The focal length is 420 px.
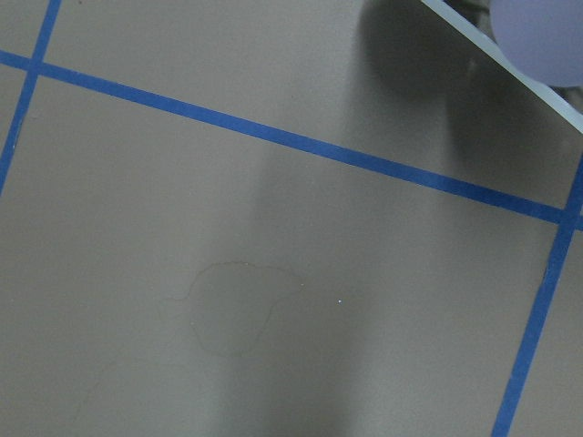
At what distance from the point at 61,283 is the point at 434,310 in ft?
0.899

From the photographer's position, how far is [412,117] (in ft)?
0.943

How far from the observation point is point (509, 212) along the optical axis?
27.8 centimetres

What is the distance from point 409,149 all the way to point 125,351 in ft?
0.826

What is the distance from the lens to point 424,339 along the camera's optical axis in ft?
0.931

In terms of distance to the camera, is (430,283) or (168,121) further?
(168,121)

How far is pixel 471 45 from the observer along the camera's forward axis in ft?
0.929

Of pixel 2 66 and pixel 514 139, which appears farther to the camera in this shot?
pixel 2 66

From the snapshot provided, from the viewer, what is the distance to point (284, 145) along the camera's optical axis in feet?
0.980

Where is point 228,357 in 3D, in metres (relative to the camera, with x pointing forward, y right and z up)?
(0.301, -0.045, -0.101)

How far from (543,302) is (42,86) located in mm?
394

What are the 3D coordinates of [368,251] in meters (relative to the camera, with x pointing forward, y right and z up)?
(0.290, 0.053, -0.024)

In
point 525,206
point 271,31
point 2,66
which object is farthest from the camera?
point 2,66

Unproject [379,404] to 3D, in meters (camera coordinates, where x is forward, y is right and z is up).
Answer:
(0.287, 0.060, -0.128)

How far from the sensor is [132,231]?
1.025 ft

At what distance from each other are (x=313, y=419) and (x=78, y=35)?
1.094ft

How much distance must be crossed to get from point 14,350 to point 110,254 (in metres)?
0.109

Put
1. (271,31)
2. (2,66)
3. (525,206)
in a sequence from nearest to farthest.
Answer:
(525,206)
(271,31)
(2,66)

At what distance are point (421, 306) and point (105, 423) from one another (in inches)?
9.72

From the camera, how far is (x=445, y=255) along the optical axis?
28.3cm

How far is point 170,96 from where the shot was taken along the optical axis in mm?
311

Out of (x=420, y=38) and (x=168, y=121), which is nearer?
(x=420, y=38)

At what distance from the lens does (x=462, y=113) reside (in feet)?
0.928
